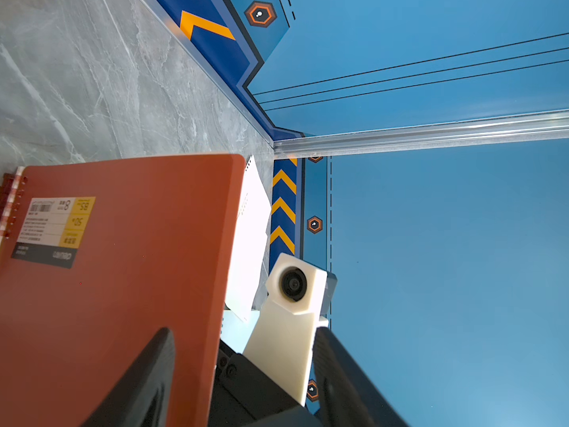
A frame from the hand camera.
In the left-right direction, the red notebook at column 112, row 263 is displaced from the claw by 7.3 cm left.
The forward distance from the fingertips along the tool axis to the red notebook at column 112, row 263 is 5.1 cm.
